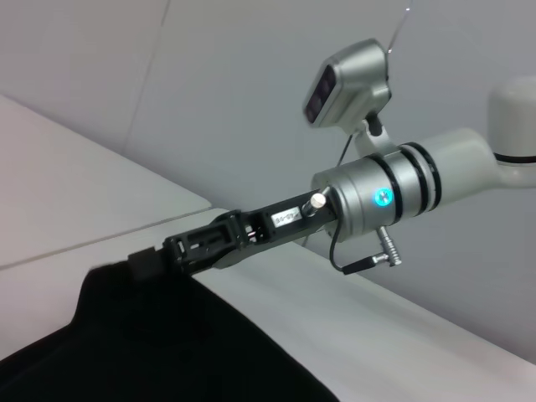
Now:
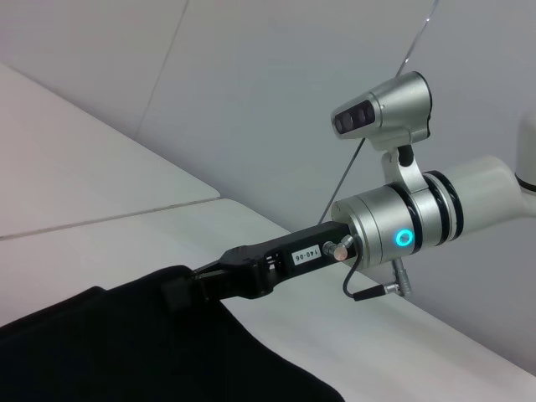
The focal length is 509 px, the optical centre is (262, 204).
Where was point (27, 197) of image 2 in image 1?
[15, 224]
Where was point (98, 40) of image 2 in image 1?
[79, 57]
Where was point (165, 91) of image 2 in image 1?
[149, 104]
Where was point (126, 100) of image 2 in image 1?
[110, 115]
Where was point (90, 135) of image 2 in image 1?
[77, 153]
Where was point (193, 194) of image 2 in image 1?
[183, 206]
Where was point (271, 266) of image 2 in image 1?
moved
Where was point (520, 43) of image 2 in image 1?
[498, 35]
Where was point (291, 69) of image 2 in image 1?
[272, 75]
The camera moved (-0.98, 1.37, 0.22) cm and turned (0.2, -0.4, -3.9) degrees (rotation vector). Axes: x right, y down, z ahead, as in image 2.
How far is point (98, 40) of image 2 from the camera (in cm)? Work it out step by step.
In image 1: (79, 57)
Lens distortion: small
With the camera's turn undone = (79, 57) rotated by (-0.2, 0.4, 3.9) degrees = (94, 47)
Parallax in y = 47 - 40 = 7 px, too small to triangulate
Depth: about 95.9 cm
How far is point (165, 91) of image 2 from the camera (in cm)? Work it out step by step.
In image 1: (149, 104)
Lens distortion: small
With the camera's turn undone = (149, 104) rotated by (-0.2, 0.4, 3.9) degrees = (160, 99)
Parallax in y = 99 - 91 = 8 px, too small to triangulate
Depth: about 93.3 cm
